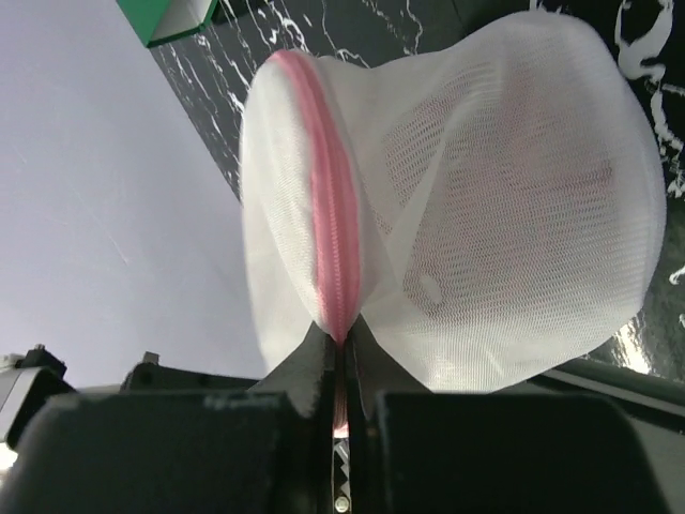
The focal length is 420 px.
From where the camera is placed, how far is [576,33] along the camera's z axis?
170 millimetres

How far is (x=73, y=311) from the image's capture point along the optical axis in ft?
2.182

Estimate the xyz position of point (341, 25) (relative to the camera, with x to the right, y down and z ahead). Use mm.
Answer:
(-3, -164, 289)

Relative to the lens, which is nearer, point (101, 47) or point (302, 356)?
point (302, 356)

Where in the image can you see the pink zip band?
(334,247)

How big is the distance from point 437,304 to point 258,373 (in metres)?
0.716

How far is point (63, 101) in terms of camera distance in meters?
0.647

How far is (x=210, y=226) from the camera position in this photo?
0.753 metres

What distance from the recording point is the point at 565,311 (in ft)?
0.532

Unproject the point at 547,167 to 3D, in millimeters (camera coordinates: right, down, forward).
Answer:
(78, -37, 162)

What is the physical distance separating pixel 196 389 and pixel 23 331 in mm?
563

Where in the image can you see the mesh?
[514,171]

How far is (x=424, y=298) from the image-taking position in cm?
15.3

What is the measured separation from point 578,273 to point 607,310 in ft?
0.069

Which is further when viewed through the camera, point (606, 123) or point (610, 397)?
point (610, 397)

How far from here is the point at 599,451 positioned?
3.1 centimetres

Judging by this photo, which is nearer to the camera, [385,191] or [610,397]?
[385,191]

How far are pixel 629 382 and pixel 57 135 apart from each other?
78.7 centimetres

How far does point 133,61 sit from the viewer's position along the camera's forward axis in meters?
0.687
